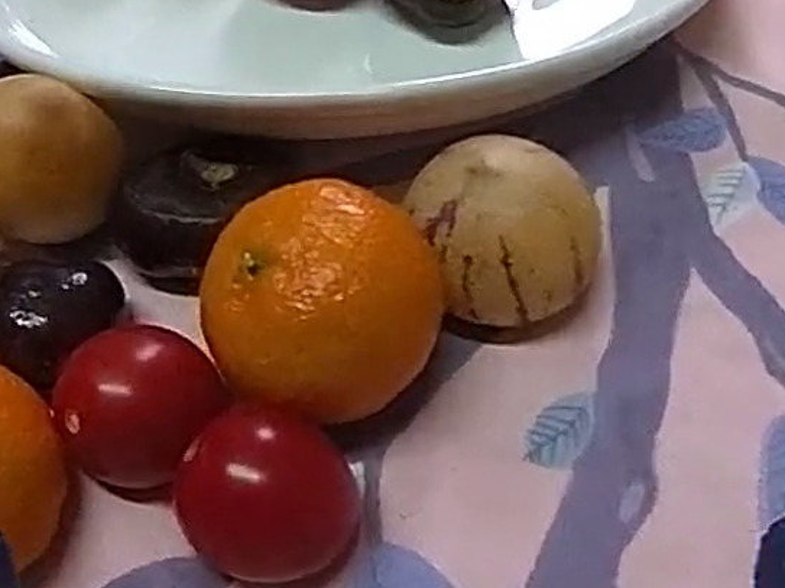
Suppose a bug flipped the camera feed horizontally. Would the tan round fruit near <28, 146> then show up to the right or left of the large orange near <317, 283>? Right.
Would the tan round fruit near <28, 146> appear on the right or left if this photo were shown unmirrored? Left.
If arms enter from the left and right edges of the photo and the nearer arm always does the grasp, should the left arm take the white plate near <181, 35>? Yes.
